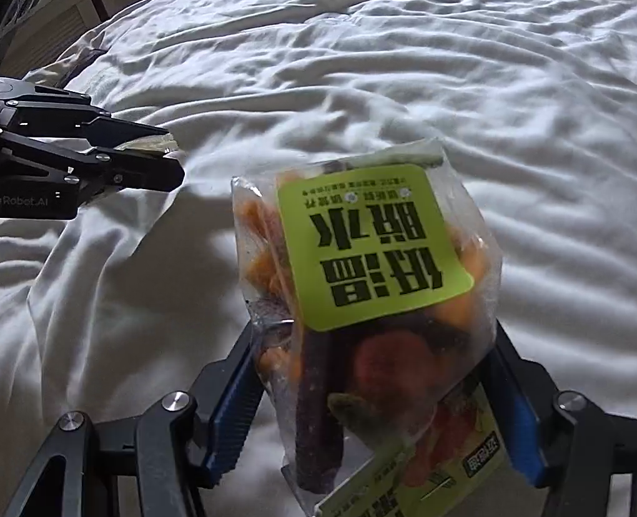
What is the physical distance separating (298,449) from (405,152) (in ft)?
0.276

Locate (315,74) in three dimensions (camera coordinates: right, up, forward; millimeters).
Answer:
(-5, 139, 269)

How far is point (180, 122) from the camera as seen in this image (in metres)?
0.267

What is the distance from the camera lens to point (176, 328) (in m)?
0.190

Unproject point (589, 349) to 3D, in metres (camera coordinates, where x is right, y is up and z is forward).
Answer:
(0.112, -0.042, 0.129)

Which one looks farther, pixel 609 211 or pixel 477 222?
pixel 609 211

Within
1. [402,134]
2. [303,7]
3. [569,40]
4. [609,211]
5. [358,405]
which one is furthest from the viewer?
[303,7]

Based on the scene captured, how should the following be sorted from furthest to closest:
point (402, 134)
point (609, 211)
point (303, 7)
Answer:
point (303, 7)
point (402, 134)
point (609, 211)

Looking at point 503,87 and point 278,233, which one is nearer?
point 278,233

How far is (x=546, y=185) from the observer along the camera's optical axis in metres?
0.178

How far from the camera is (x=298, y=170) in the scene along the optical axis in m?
0.097

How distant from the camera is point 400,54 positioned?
0.260 metres

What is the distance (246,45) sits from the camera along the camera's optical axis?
31.7 centimetres

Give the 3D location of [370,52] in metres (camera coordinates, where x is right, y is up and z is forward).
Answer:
(0.037, 0.159, 0.265)

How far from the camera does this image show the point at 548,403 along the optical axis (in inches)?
2.73

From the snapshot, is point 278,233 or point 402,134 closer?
point 278,233

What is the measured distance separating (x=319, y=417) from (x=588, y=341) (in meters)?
0.123

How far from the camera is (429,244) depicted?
0.295 feet

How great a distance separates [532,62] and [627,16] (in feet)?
0.779

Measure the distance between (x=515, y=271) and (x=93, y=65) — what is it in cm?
53.9

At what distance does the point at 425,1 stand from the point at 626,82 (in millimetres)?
220

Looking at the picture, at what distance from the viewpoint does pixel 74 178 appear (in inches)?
5.47

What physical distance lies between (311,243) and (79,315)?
0.193 m
